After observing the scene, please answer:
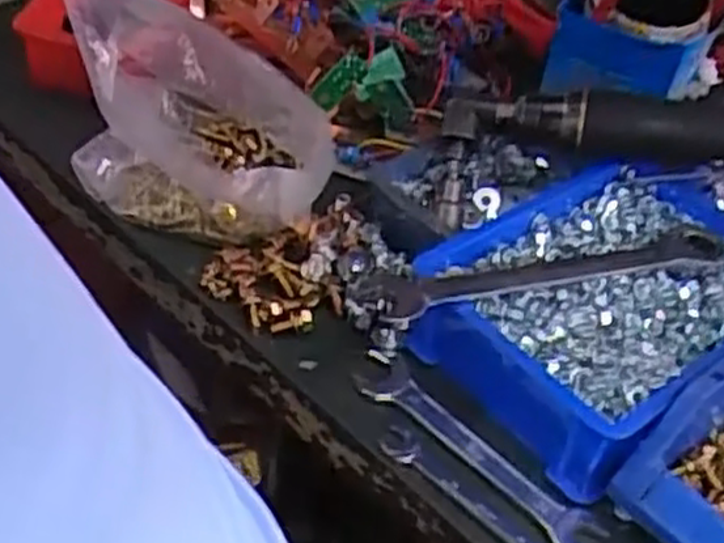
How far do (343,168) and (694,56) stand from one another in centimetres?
24.8

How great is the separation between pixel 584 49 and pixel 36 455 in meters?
0.55

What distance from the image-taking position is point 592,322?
515 millimetres

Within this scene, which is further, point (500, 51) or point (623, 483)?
point (500, 51)

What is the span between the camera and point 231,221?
23.12 inches

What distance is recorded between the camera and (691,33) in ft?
2.09

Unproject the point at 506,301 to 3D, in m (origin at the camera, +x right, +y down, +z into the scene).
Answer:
(0.077, 0.016, 0.506)

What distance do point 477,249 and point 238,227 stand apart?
153 millimetres

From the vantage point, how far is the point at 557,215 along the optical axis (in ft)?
1.88

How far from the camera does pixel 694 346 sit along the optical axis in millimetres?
512

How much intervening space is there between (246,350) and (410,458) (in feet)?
0.36

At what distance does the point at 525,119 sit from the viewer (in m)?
0.58

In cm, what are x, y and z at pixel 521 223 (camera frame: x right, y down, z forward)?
(9.3, -2.8, 55.3)

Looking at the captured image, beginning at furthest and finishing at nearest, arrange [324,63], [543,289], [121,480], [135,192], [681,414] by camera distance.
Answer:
[324,63] > [135,192] > [543,289] > [681,414] > [121,480]

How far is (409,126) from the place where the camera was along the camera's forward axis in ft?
2.18

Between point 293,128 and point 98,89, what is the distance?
0.14 metres

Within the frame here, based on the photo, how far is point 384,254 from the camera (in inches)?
22.84

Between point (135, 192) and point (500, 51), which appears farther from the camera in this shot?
point (500, 51)

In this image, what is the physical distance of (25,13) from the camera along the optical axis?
0.61 meters

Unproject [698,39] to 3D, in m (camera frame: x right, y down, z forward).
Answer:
(0.221, -0.153, 0.632)

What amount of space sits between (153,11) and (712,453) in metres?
0.41

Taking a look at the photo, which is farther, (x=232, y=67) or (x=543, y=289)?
(x=232, y=67)

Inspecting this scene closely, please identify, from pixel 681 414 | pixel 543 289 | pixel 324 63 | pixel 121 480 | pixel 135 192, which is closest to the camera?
pixel 121 480
